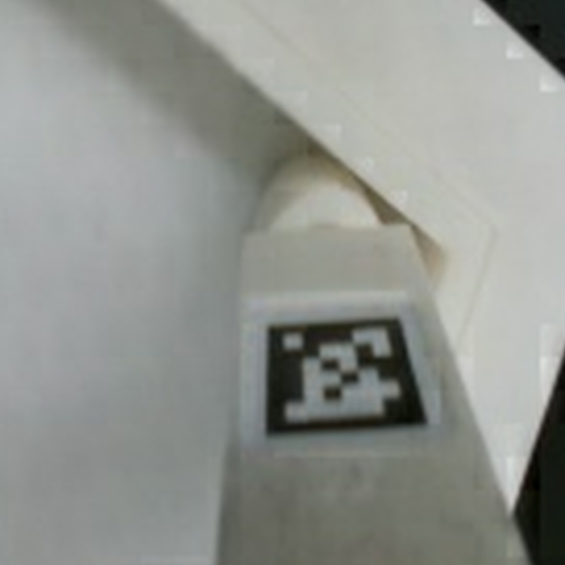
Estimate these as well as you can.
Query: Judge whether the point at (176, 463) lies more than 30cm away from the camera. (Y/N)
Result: N
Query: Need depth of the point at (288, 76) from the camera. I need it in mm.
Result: The depth is 123mm.
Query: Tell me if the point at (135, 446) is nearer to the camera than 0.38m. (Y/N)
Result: Y
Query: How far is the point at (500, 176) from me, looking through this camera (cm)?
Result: 12.7cm or so.
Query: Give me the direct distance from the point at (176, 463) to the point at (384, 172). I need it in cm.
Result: I get 6.9cm.
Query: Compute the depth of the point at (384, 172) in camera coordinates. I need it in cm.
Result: Close to 12.6cm.
